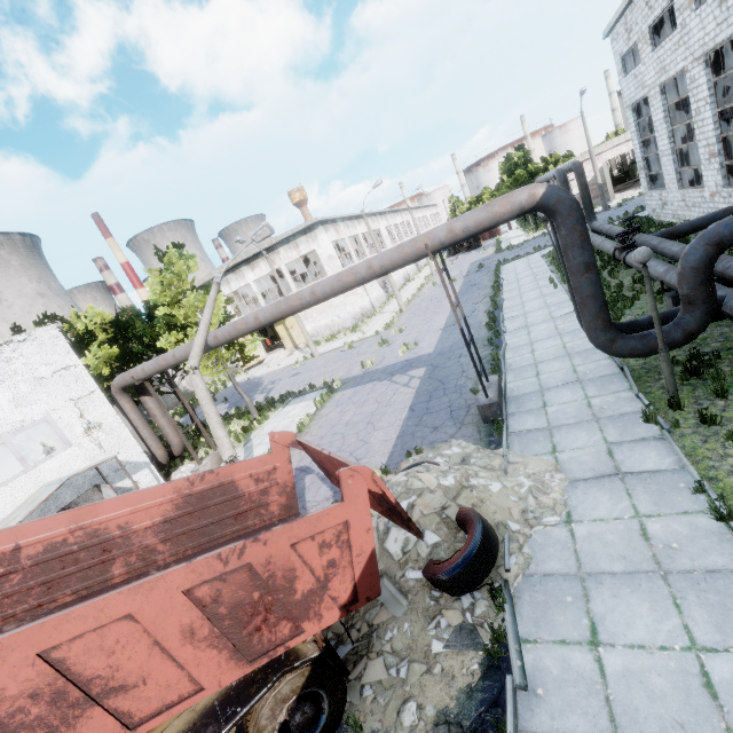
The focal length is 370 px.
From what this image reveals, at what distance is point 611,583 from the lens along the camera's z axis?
5180mm

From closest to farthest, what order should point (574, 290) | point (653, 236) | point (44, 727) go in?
point (44, 727) → point (574, 290) → point (653, 236)

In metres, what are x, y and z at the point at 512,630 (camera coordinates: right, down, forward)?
(2.01, 3.64, 5.05)

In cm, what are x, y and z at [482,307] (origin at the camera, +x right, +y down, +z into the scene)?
(691, -351, 2180)

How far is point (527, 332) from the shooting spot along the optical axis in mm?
15133

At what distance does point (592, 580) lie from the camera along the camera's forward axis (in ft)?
17.5

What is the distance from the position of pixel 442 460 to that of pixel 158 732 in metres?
6.94

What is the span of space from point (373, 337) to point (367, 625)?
73.2ft

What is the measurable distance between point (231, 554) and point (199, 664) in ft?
3.63

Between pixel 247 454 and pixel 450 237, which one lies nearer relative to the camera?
pixel 450 237

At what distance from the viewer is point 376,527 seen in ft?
23.6

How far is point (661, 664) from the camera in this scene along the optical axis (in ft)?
13.7

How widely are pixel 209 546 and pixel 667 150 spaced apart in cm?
2660

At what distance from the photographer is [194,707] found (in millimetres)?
4504

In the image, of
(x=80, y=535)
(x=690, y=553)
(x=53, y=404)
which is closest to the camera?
(x=690, y=553)

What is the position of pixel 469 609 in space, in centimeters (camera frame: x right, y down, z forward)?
(158, 374, 564)

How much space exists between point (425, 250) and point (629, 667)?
8076 millimetres

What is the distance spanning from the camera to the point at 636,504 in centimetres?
611

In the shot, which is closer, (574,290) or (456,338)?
(574,290)

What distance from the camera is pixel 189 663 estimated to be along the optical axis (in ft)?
12.3

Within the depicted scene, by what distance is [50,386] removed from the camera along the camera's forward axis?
12.9 m

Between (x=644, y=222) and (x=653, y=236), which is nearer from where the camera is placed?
(x=653, y=236)

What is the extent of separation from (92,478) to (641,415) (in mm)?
16934
